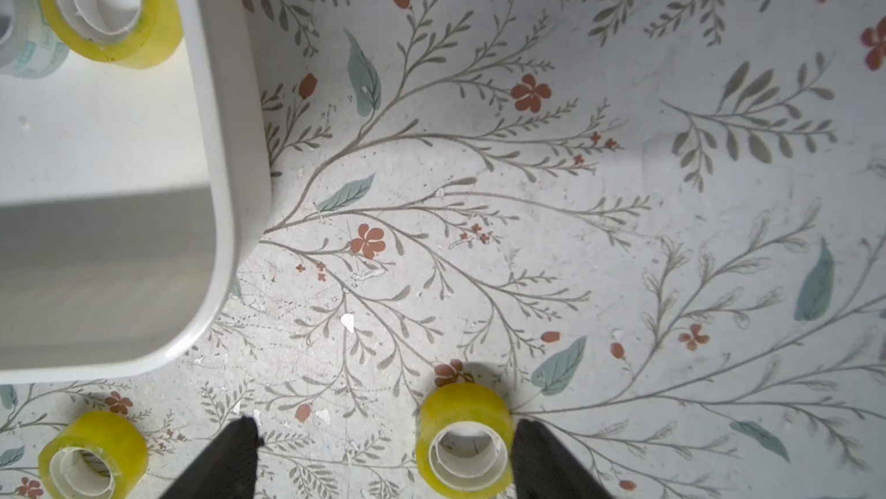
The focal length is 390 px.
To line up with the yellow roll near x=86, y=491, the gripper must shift left.
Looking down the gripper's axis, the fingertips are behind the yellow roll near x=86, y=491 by 6 cm.
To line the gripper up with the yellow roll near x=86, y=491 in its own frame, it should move 17 cm left and 13 cm down.
